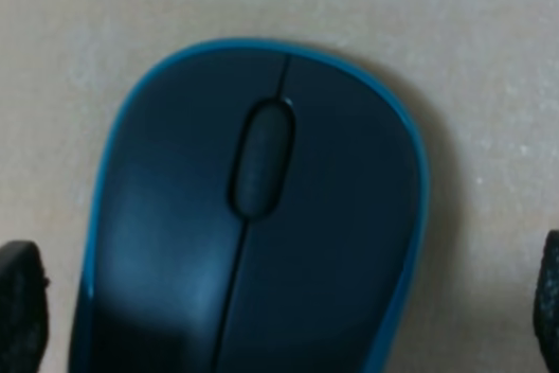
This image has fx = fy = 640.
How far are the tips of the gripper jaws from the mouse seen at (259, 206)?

1.9 centimeters

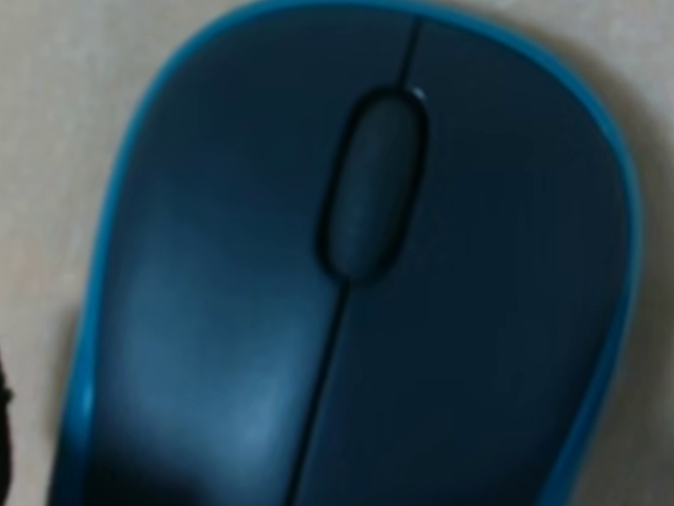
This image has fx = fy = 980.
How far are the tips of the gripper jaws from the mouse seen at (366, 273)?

2.2 centimeters

